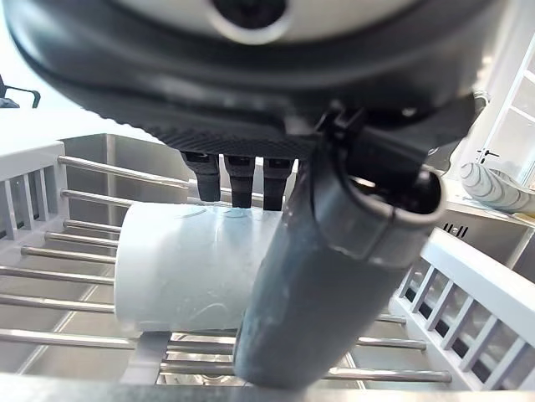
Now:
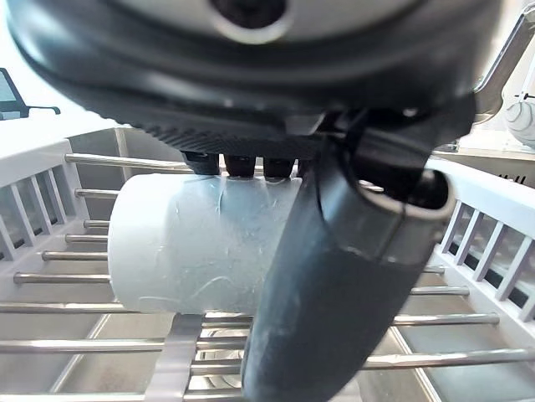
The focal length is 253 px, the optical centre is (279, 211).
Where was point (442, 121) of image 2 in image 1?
on the gripper
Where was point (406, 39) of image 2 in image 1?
on the gripper
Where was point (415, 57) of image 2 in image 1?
on the gripper
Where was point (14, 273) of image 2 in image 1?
out of view
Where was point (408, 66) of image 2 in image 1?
on the gripper
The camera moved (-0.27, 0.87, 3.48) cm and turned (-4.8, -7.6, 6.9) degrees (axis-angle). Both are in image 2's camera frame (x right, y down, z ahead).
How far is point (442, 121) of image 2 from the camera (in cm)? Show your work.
In image 1: it moves with the camera, so can't triangulate
Depth by eye: about 5.5 cm
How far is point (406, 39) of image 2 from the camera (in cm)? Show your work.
In image 1: it moves with the camera, so can't triangulate
Depth by eye: about 4.3 cm
